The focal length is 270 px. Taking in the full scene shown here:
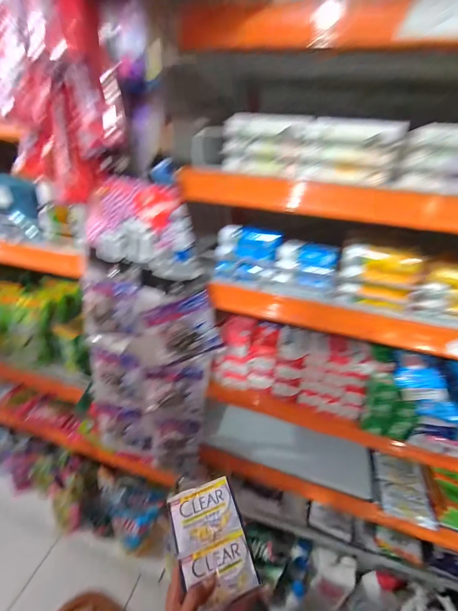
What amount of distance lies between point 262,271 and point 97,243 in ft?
0.796

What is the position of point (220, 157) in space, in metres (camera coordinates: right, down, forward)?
(-0.011, -0.184, 0.335)

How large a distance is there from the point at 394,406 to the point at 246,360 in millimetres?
226

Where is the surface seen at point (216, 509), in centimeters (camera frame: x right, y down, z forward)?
(-1.8, 29.4, 38.8)

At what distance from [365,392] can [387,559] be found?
1.548 feet

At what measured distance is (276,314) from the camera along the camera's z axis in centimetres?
41.9

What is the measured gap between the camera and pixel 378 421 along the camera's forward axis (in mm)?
416

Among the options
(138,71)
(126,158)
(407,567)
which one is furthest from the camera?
(407,567)

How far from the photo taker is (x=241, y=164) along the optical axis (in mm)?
336

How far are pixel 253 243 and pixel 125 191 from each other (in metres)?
0.184

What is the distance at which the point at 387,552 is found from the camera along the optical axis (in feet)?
1.906

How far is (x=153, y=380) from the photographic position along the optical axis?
43.5cm

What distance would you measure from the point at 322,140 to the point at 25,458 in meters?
1.183

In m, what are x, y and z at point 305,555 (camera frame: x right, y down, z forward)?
(0.213, 0.693, 0.746)

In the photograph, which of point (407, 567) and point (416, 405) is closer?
point (416, 405)

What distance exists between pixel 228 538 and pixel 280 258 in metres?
0.395

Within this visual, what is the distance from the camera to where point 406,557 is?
0.565m

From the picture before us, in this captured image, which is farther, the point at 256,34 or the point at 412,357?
the point at 412,357

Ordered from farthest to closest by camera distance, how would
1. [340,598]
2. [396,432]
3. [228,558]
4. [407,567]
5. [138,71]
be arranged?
[340,598]
[407,567]
[396,432]
[228,558]
[138,71]

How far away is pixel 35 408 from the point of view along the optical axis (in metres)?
0.828

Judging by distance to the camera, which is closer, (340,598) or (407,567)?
(407,567)

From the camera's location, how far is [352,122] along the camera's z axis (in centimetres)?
28.7

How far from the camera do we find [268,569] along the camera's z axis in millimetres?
709
